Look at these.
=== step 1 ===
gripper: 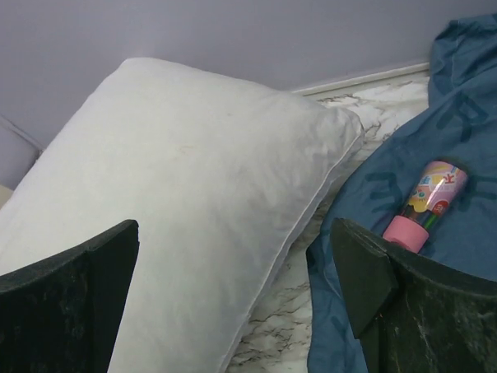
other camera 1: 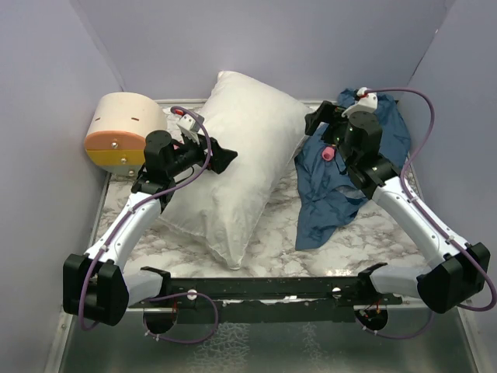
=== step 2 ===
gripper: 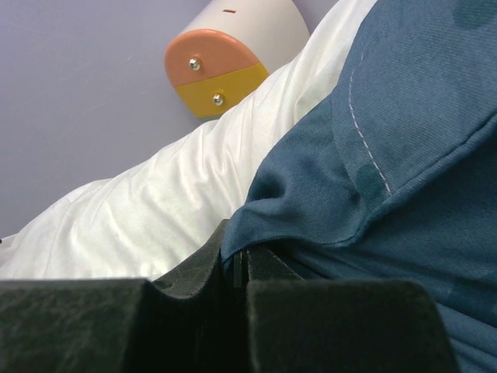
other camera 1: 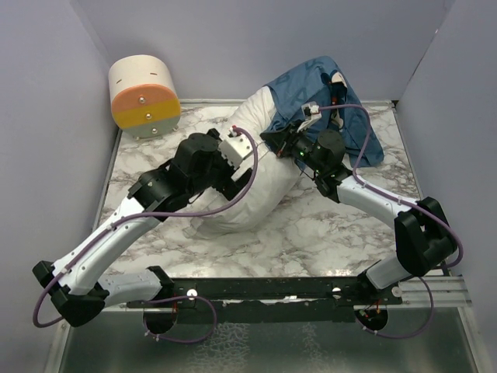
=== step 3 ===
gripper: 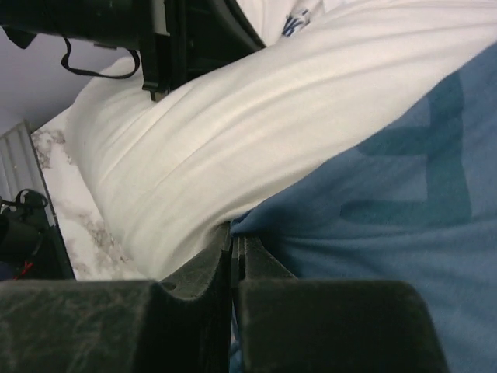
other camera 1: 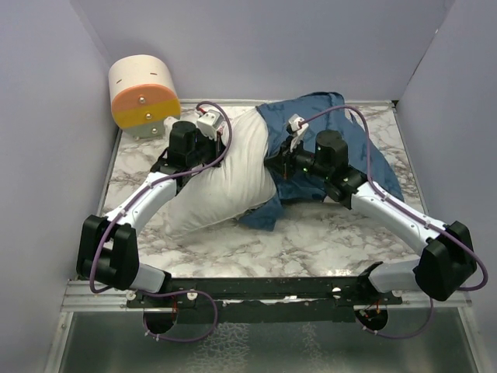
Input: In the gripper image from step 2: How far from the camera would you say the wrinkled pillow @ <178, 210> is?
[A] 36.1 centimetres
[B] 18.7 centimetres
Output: [B]
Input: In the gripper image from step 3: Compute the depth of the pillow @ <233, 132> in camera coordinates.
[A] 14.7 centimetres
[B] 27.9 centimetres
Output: [A]
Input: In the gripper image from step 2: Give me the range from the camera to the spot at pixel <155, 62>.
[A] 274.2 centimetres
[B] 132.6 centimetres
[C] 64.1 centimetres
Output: [C]
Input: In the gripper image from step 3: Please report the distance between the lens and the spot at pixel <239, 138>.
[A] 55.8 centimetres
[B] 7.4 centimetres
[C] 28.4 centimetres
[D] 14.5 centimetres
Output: [D]
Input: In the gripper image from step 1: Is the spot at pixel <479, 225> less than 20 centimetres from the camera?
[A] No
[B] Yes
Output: [A]
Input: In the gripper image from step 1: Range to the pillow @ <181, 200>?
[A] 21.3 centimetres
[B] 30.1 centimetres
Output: [B]
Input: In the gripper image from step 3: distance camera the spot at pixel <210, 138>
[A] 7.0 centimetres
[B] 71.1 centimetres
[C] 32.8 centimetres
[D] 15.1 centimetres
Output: [D]
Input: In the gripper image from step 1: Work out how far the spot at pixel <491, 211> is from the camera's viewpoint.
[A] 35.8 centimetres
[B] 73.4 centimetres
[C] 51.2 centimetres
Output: [A]
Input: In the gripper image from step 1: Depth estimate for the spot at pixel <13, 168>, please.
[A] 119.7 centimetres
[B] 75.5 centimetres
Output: [B]
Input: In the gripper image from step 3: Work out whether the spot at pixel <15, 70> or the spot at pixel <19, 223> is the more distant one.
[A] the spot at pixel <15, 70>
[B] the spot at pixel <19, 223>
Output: [A]
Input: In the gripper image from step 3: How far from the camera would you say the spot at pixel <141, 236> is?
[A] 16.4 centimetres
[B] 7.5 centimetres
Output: [A]
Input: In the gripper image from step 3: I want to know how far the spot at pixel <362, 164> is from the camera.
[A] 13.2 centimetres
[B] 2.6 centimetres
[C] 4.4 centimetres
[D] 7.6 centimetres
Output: [A]
